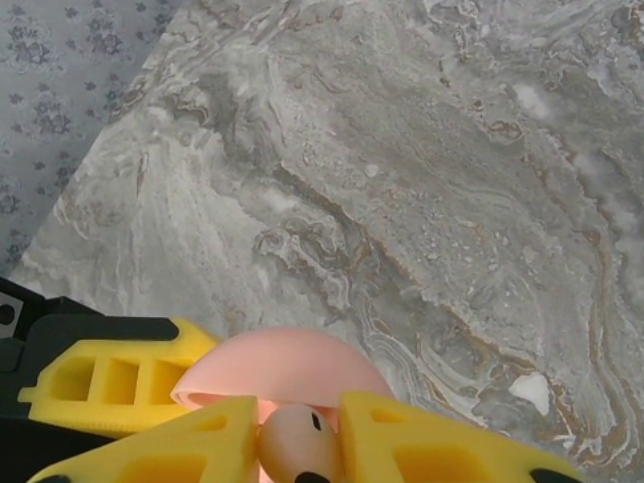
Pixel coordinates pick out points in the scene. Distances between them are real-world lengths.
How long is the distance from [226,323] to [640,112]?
31.0cm

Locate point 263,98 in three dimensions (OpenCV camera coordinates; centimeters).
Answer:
(-5.3, -13.0, 46.7)

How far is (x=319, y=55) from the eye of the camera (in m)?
0.45

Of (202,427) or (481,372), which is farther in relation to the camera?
(481,372)

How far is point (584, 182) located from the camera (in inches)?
12.03

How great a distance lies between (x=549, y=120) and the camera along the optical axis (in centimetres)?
32.8

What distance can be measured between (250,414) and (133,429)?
5.0cm

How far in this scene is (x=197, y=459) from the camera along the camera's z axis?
0.07 metres

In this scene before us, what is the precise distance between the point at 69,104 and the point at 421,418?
25.62 inches

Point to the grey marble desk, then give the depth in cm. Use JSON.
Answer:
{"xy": [465, 167], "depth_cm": 34.6}

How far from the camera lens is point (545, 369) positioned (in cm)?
28.6

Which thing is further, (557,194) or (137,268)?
(137,268)

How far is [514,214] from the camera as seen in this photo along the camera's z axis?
1.051 ft

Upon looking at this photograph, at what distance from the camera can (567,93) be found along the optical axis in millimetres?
327

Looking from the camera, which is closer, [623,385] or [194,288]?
[623,385]

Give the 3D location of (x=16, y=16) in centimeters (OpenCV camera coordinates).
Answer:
(-33.0, -24.3, 53.0)

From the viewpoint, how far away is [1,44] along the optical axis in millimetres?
532

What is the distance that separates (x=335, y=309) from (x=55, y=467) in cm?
29.8
